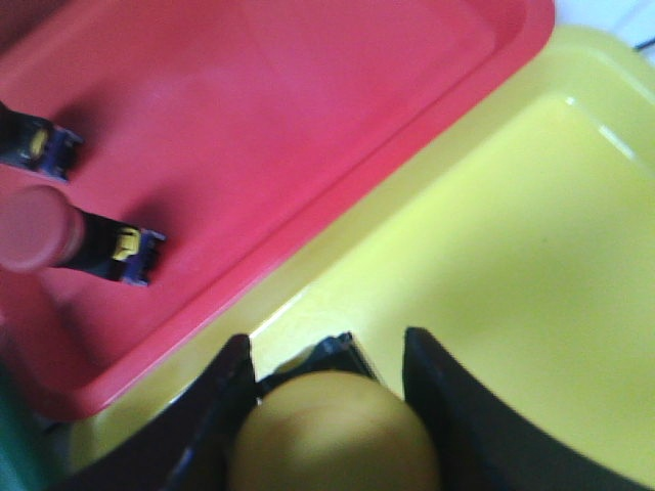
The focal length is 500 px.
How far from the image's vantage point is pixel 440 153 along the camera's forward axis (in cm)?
25.3

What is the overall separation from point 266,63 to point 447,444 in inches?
10.07

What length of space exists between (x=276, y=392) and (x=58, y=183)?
263 millimetres

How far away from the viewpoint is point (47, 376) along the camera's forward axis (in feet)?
0.806

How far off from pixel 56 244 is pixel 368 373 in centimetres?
15.3

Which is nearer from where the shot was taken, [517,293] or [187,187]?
[517,293]

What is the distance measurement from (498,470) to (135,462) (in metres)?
0.048

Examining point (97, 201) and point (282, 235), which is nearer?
point (282, 235)

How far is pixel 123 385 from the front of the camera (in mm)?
240

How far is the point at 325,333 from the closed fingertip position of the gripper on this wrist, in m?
0.144

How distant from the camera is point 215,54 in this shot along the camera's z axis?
0.302 m

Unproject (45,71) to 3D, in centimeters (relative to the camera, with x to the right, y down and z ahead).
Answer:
(-17.6, -10.2, 32.0)

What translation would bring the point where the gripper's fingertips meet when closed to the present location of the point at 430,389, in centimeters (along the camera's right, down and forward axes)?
(1.6, -0.4, -2.4)

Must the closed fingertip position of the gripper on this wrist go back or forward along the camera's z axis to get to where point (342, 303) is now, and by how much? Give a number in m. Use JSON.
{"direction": "forward", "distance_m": 0.145}

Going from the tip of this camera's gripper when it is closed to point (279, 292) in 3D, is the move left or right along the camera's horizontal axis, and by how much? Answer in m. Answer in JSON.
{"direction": "left", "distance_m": 0.026}

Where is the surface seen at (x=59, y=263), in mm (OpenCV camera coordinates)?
(-114, 13, 218)

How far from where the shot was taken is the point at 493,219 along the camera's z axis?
0.840 feet

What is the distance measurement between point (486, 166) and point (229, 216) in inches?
5.52

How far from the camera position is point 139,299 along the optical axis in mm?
279

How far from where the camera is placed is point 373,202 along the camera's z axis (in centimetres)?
24.8

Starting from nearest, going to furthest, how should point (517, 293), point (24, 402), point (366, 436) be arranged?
point (366, 436)
point (24, 402)
point (517, 293)

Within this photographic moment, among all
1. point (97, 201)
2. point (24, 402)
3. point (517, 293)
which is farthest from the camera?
point (97, 201)

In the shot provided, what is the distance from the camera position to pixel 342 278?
0.263 metres

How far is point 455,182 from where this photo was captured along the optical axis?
10.38 inches

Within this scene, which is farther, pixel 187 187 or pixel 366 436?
pixel 187 187

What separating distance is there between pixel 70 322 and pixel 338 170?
0.171m

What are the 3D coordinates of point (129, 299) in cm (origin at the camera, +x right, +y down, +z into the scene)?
(-10.8, 3.6, 28.0)
